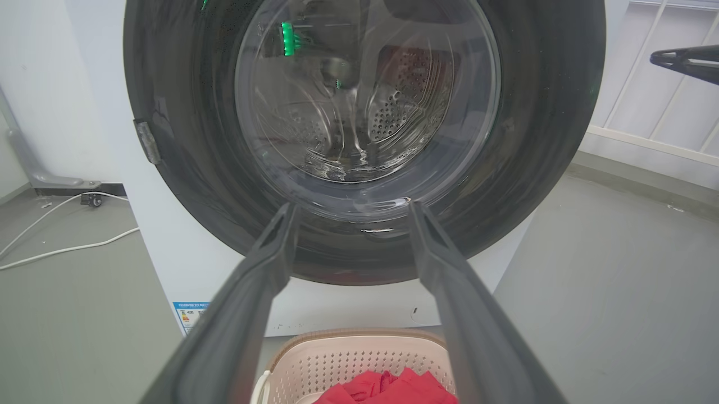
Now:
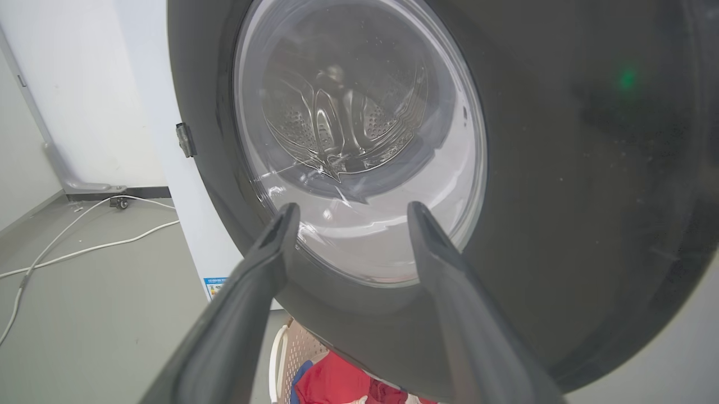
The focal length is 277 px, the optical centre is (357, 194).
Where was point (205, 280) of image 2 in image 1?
[175, 305]
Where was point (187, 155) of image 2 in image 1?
[153, 159]
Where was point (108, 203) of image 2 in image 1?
[78, 200]
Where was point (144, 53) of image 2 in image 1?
[91, 22]
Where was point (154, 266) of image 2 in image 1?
[123, 276]
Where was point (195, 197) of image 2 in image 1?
[160, 208]
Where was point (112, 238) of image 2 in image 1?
[79, 240]
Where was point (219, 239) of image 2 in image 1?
[192, 258]
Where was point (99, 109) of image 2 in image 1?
[70, 94]
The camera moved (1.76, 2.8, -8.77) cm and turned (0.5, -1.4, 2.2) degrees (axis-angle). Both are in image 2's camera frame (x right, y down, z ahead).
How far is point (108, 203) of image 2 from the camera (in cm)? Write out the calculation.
Match in image 1: (78, 200)
Lens distortion: too large to triangulate
Depth ≈ 105.5 cm
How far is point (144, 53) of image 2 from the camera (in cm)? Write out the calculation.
Match in image 1: (91, 22)
Lens distortion: too large to triangulate
Depth ≈ 35.3 cm
